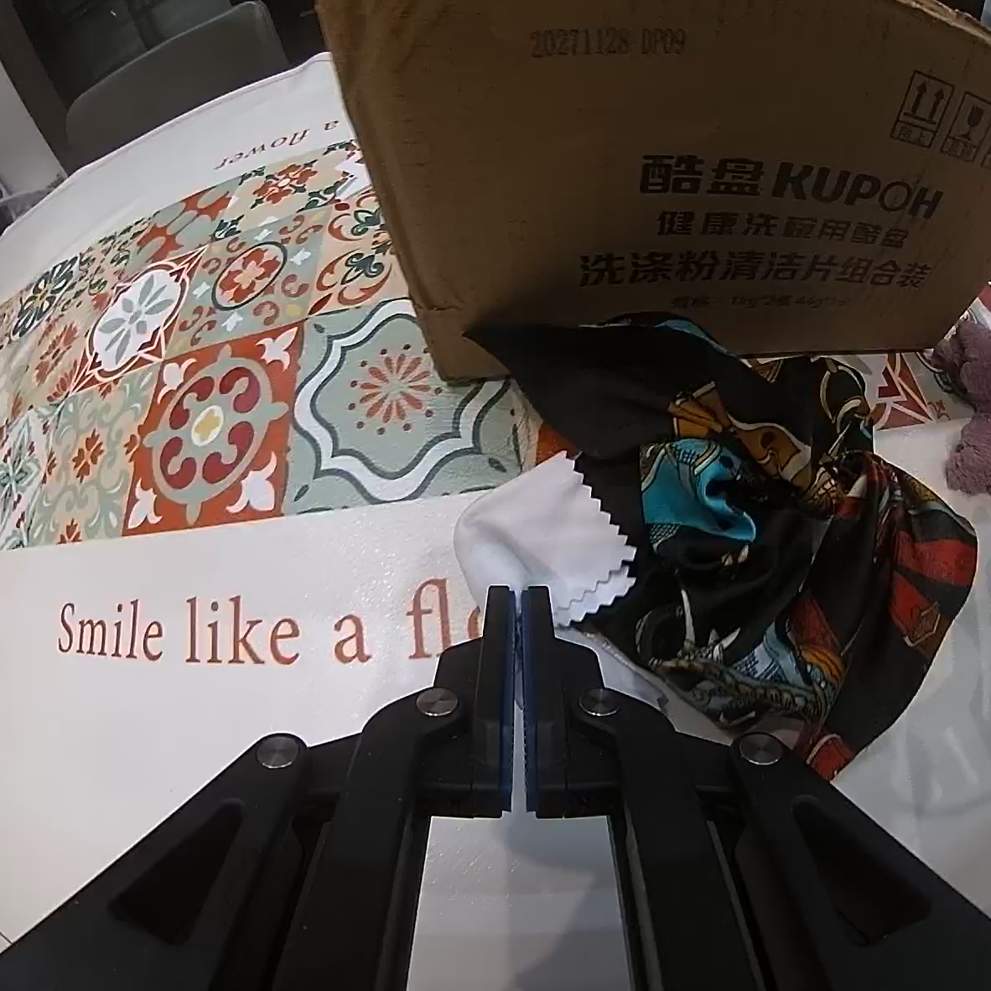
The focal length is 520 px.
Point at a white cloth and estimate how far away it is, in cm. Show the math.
Location: (538, 531)
Edge pixels: (471, 591), (608, 514)
Size in the image = √((608 - 471)² + (591 - 514)²) = 157 px
True size ≈ 4.7 cm
Depth = focal length · true size / size in the image = 520 · 4.7 / 157 = 15.6 cm
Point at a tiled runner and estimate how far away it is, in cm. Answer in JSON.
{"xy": [226, 360], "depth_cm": 22.3}
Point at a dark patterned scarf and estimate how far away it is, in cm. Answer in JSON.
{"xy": [804, 580], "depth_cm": 11.8}
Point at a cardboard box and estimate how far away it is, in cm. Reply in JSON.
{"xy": [743, 133], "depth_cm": 9.8}
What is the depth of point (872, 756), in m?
0.124
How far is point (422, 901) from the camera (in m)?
0.120
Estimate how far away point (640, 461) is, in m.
0.145
